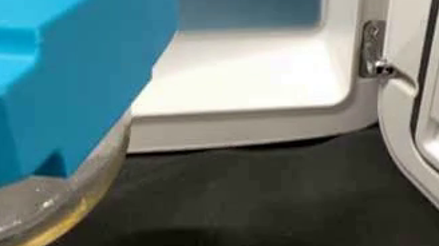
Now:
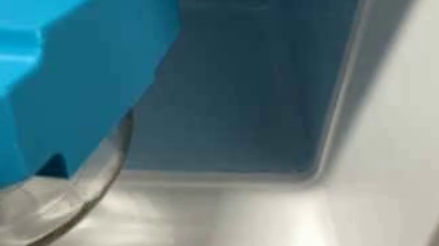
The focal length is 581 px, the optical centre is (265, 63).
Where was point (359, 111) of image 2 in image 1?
out of view
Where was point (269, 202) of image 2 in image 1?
[291, 42]
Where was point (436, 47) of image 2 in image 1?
out of view
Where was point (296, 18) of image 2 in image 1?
out of view
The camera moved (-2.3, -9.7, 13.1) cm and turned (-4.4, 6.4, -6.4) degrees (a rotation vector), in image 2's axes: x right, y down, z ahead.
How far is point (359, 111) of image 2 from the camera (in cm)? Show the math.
Match in image 1: out of view, so can't triangulate
Depth ≈ 20.1 cm
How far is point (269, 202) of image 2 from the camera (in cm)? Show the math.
Match in image 1: (291, 42)
Lens distortion: small
With the camera's turn undone = (291, 42) rotated by (4.4, -6.4, 6.4) degrees = (231, -3)
Disparity in y = -3 − 202 = -205 px
Pixels from centre = -3 − 63 = -66 px
Depth = (focal length × move down − pixels from centre × move ahead) ÷ disparity = (581 × (-9.7) − (-66) × 13.1) ÷ (-205) = (-5635.7 − (-864.6)) ÷ (-205) = -4771.1 ÷ (-205) = 23.3 cm
